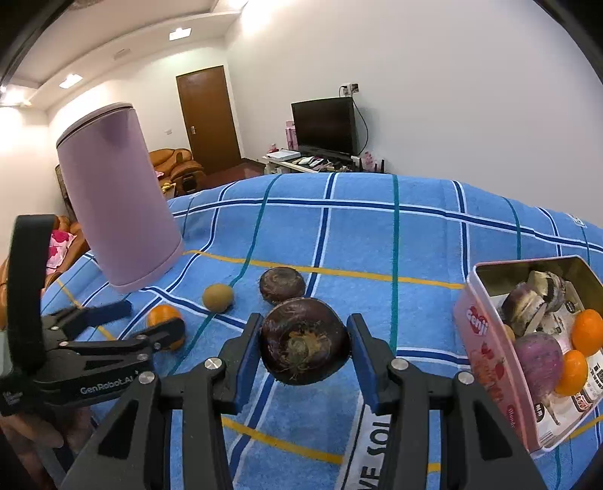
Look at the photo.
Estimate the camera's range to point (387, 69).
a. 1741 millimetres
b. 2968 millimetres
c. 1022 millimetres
c. 1022 millimetres
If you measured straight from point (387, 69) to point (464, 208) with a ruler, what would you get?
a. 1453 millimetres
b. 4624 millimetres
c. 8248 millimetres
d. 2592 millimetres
a. 1453 millimetres
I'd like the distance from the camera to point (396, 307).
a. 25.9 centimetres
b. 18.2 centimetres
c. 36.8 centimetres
b. 18.2 centimetres
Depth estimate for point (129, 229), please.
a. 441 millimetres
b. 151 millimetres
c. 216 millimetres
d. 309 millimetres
c. 216 millimetres
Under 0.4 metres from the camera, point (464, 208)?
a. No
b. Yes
b. Yes
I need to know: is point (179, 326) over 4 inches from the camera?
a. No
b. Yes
b. Yes
